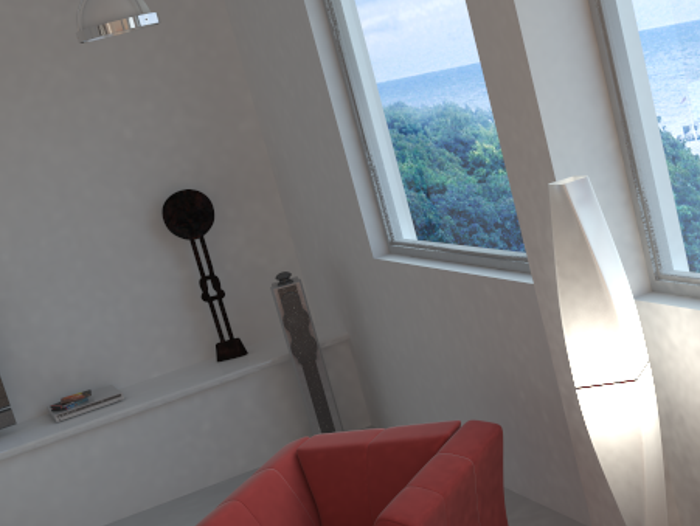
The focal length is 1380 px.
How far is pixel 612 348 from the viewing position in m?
4.79

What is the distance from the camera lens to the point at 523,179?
5447 mm

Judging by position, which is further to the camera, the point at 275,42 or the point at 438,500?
the point at 275,42

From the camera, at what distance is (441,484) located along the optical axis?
5436 millimetres

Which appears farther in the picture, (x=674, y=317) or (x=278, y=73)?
(x=278, y=73)

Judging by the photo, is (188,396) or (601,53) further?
(188,396)

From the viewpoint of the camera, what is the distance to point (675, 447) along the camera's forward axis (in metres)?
5.35

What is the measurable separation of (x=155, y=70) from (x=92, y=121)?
1.72 feet

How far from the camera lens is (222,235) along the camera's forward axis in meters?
9.20

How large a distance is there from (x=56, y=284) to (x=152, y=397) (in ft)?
3.29

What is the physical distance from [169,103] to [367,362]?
2.10 metres

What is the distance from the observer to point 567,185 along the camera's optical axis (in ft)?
15.6

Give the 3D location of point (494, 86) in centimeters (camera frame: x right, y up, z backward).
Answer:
(57, 69, -545)

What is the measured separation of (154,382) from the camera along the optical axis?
352 inches

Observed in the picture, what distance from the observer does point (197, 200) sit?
8.86m

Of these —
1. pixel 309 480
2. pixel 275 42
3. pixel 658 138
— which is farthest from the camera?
pixel 275 42

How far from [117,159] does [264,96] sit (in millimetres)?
1014

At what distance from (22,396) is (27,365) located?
0.65 feet

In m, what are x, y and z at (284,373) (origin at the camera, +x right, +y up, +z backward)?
(-0.41, -0.70, -8.77)

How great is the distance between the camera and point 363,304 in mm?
8387

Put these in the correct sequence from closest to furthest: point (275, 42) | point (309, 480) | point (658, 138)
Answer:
point (658, 138)
point (309, 480)
point (275, 42)

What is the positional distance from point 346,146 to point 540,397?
2159mm

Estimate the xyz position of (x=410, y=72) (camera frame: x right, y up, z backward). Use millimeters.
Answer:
(309, 956, -7006)
